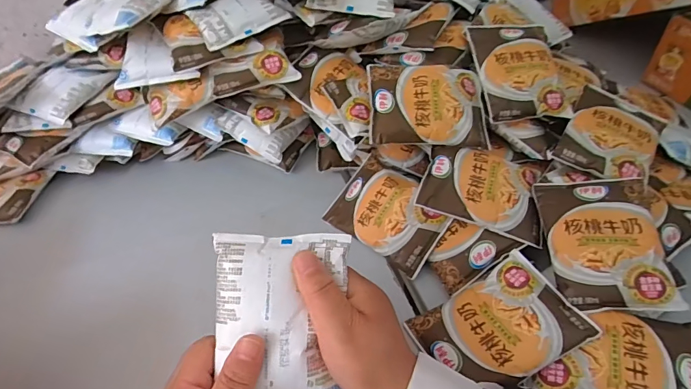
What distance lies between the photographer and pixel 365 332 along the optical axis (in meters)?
0.269

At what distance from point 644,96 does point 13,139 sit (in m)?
0.844

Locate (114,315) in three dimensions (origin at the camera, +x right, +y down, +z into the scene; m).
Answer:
(-0.250, 0.132, 0.451)

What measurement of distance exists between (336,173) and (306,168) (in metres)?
0.042

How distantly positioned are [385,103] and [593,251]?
0.798ft

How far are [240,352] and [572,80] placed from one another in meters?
0.480

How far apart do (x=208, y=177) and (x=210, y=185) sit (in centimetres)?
1.4

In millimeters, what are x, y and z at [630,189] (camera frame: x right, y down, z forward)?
(272, -5, 389)

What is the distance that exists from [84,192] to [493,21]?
570 millimetres

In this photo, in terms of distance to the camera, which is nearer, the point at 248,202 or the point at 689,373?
the point at 689,373

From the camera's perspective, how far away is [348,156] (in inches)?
20.44

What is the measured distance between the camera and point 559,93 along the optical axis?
457 mm

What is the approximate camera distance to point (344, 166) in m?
0.542

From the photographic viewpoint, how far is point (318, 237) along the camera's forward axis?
0.308 meters

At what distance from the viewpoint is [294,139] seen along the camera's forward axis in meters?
0.549

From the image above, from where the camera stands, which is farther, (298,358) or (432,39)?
(432,39)

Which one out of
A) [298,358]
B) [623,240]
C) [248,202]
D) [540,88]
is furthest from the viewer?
[248,202]

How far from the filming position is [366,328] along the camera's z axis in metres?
0.271

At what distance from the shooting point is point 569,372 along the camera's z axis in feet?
1.073

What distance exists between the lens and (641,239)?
36.5 cm

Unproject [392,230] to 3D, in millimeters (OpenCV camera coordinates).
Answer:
(50, 39, 438)

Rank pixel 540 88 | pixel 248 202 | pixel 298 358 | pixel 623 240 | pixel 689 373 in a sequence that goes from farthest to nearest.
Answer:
pixel 248 202, pixel 540 88, pixel 623 240, pixel 689 373, pixel 298 358

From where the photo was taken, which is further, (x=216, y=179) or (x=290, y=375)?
(x=216, y=179)
